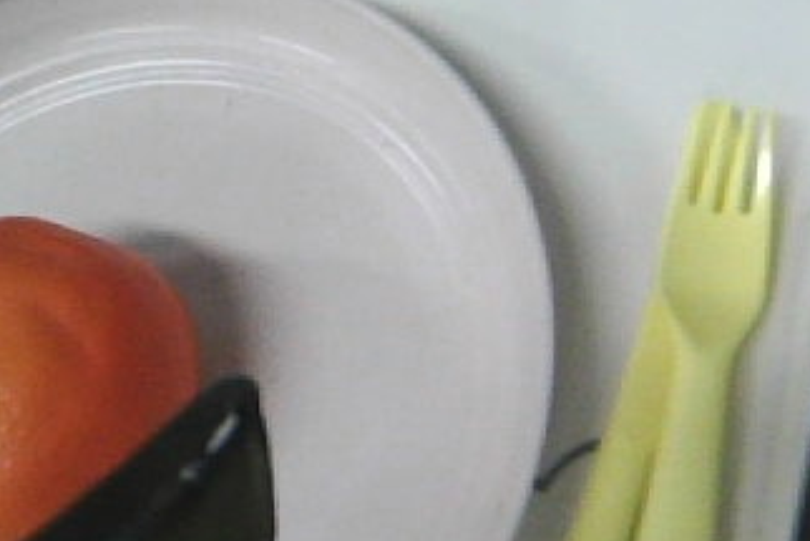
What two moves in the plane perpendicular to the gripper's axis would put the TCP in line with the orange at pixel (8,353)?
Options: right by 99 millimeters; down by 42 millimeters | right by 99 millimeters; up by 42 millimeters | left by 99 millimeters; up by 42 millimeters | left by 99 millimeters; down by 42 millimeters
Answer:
left by 99 millimeters; down by 42 millimeters
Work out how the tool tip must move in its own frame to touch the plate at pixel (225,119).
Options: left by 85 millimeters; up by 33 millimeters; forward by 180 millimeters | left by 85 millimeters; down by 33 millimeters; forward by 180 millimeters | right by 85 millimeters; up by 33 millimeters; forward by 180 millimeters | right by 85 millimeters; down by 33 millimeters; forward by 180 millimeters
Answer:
left by 85 millimeters; down by 33 millimeters; forward by 180 millimeters
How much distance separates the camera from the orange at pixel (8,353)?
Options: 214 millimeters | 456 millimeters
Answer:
214 millimeters
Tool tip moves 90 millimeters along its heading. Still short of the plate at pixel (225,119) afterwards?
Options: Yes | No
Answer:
Yes
